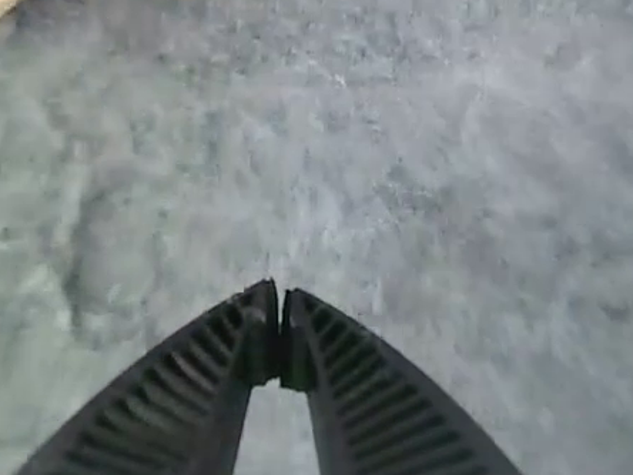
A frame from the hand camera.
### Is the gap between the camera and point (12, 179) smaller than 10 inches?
yep

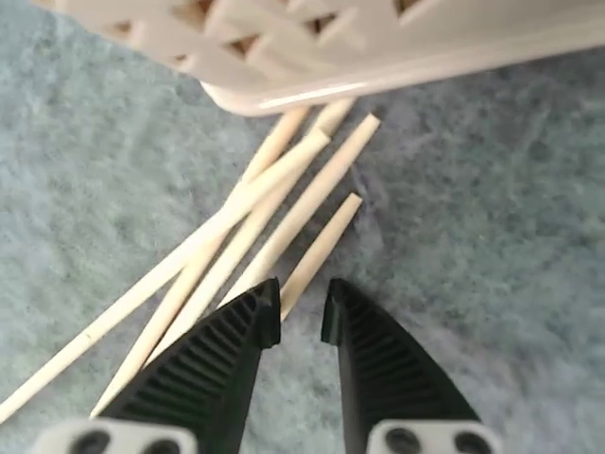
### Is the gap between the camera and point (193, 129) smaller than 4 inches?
nope

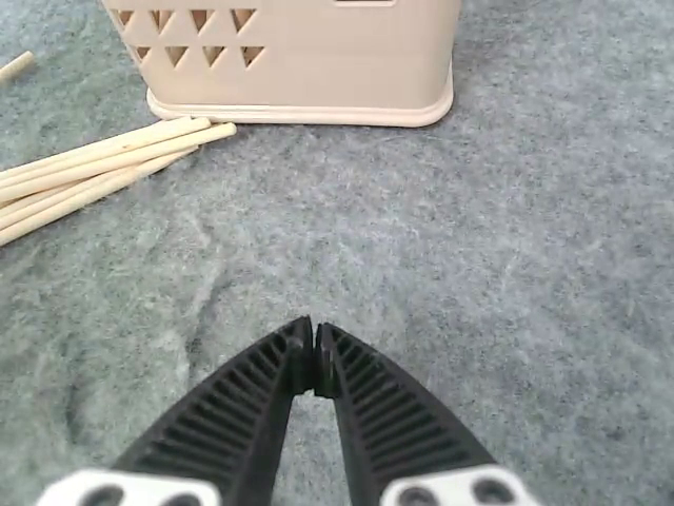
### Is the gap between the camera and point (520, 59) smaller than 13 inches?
yep

